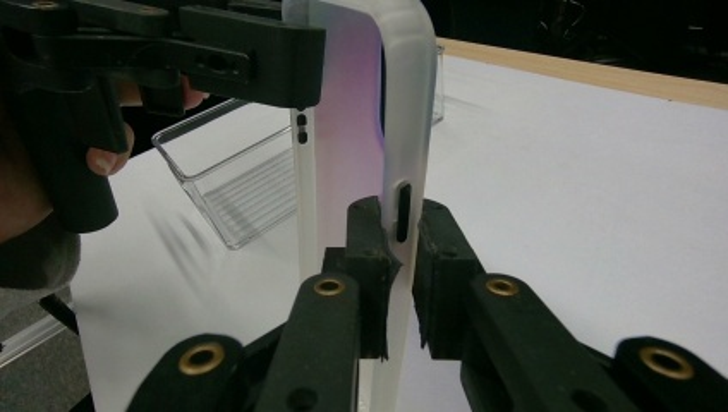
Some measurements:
Taking depth into account, the spot at pixel <33, 339> and the spot at pixel <320, 50> are 1404 mm apart.
Going straight from the spot at pixel <552, 84> to the spot at pixel <454, 151> covers 157 mm.
Of the spot at pixel <596, 236> and the spot at pixel <694, 21>, nearest the camera position is the spot at pixel <596, 236>.
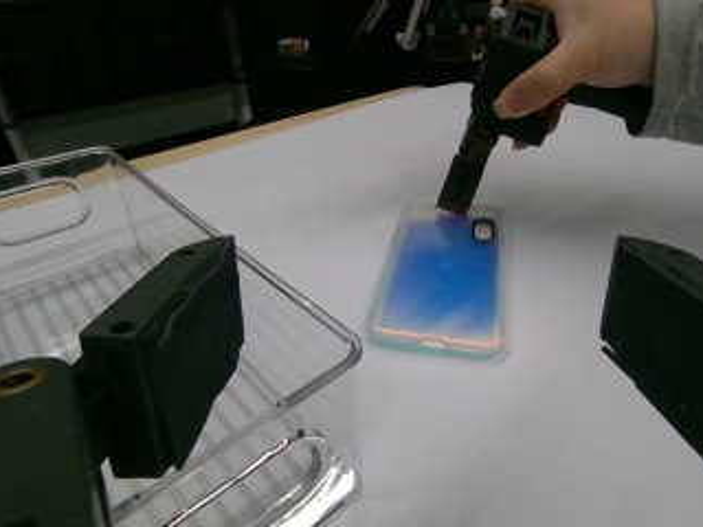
Taking depth into account, the spot at pixel <660, 350> and the spot at pixel <616, 455> are 141 mm apart.
Going straight from the spot at pixel <620, 47> to the spot at pixel <600, 506> covers 235 mm.
Of the spot at pixel <620, 47> and the spot at pixel <600, 506>, nearest the camera position is the spot at pixel <600, 506>.
